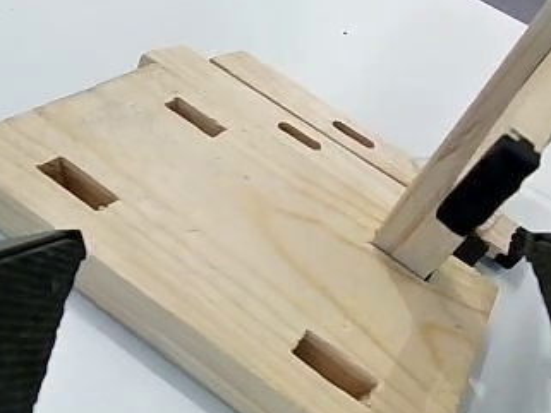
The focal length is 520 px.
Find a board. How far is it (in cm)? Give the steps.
Position in the image: (225, 206)
Endpoints: (74, 95), (464, 393)
Size in the image = √((464 − 74)² + (393 − 95)²) = 491 px
Physical size ≈ 23.2 cm
Distance = focal length × physical size / size in the image = 520 × 23.2 / 491 = 24.6 cm
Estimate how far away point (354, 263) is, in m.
0.248
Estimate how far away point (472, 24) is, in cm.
64.1
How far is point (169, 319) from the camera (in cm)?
19.7
